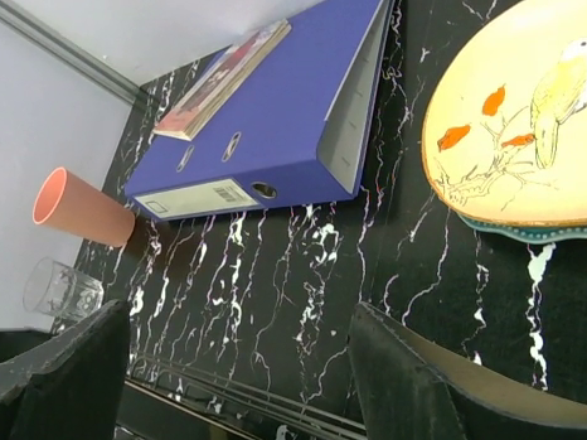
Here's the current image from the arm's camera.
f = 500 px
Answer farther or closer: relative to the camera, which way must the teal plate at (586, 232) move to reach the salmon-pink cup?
farther
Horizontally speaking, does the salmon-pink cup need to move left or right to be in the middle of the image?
right
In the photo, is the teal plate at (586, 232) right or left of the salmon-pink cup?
right
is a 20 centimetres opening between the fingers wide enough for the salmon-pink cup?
yes
